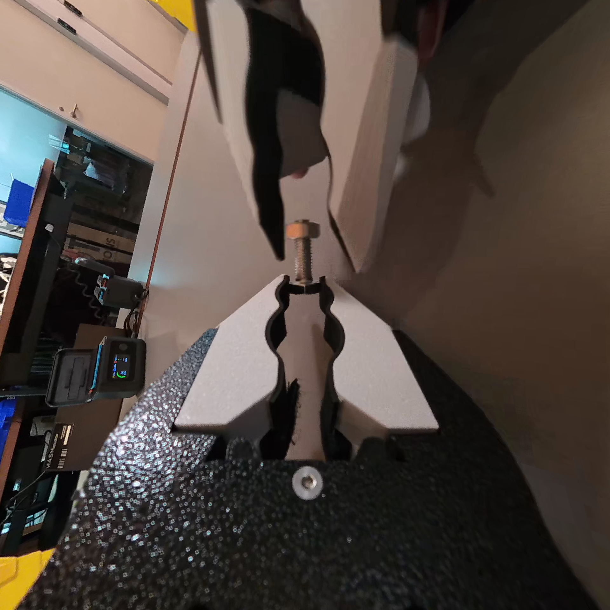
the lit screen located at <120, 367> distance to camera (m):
0.335
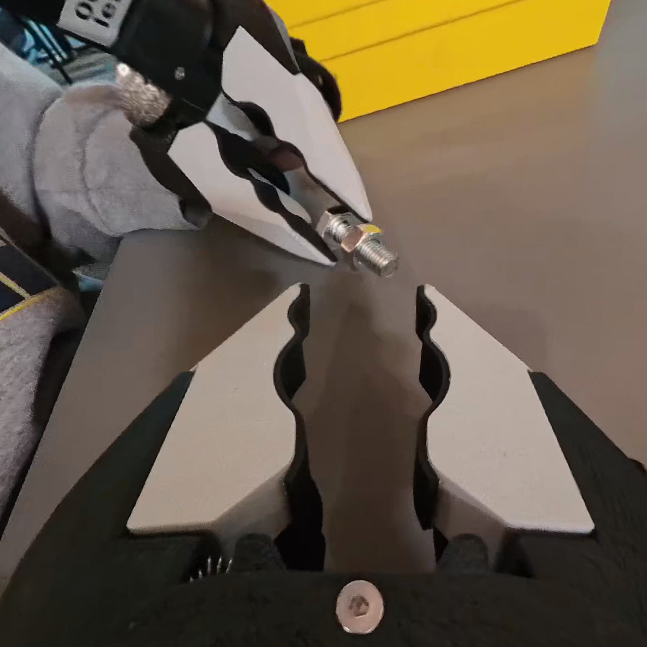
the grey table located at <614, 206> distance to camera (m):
0.210
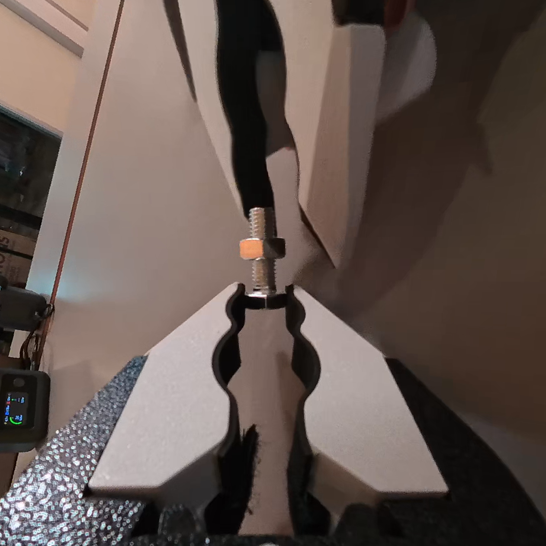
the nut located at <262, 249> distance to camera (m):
0.130
